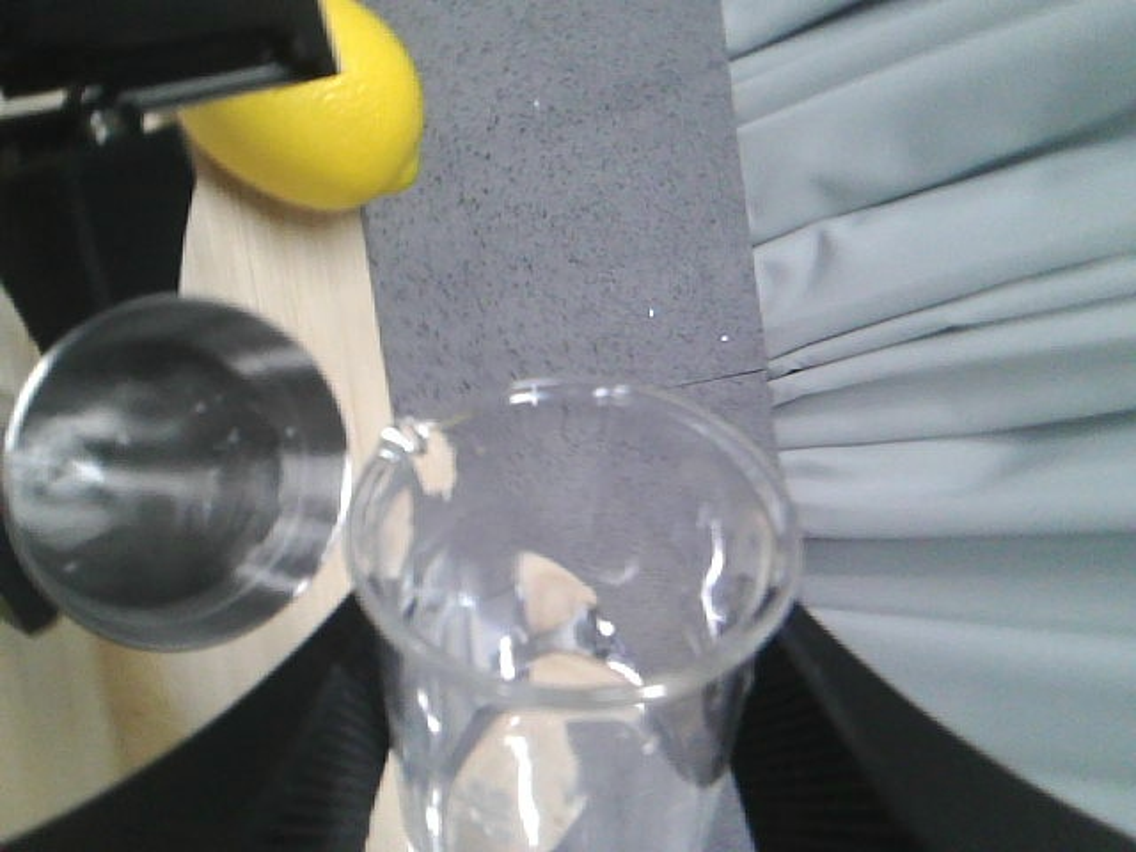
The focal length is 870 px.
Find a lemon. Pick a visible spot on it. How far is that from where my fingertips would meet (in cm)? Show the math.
Where the fingertips would meet: at (580, 643), depth: about 11.7 cm
Lemon: at (329, 142), depth: about 25.8 cm
Ahead = object depth - fingertip depth = 25.8 - 11.7 = 14.1 cm
Right of the fingertips: about -7.3 cm
Down from the fingertips: about -11.0 cm
Total distance = sqrt(ahead^2 + right^2 + down^2) = sqrt(14.1^2 + (-7.3)^2 + (-11.0)^2) = 19.3 cm
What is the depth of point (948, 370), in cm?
50.6
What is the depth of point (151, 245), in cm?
13.9
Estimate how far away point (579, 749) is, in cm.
11.9
